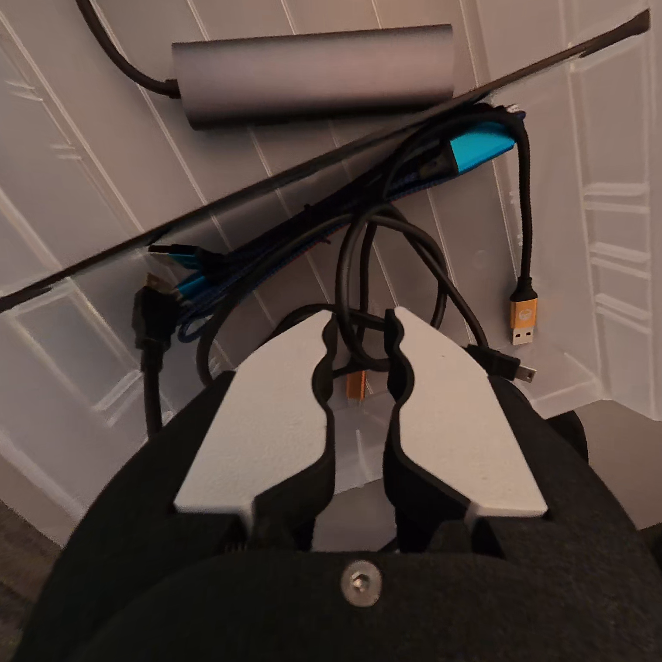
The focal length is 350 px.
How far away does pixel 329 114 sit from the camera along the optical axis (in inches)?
5.94

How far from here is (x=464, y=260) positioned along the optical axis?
0.19 m

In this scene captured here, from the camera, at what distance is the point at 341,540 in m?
0.28

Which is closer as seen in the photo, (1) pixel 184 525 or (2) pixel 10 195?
(1) pixel 184 525

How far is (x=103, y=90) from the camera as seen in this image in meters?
0.16

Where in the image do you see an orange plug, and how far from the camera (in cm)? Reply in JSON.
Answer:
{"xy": [356, 384], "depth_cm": 21.3}

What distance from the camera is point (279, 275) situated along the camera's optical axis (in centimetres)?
19.2

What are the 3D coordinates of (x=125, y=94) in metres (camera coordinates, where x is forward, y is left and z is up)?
(0.161, 0.086, 0.101)

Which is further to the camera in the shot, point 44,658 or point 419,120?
point 419,120

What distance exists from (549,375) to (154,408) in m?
0.19

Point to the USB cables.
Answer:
(382, 262)

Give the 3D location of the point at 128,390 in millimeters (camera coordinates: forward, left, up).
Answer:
(150, 80, -24)

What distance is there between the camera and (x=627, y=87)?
0.10 meters

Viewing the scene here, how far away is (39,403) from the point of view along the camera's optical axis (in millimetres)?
119

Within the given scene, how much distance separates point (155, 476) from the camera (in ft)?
0.23

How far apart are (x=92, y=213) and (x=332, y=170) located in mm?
108

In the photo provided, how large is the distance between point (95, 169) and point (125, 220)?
0.076 ft

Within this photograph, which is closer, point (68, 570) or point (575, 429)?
point (68, 570)

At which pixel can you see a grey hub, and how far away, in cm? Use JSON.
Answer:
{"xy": [314, 74], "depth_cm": 14.2}

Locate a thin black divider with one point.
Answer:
(309,171)

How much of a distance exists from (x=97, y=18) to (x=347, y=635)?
0.20 m
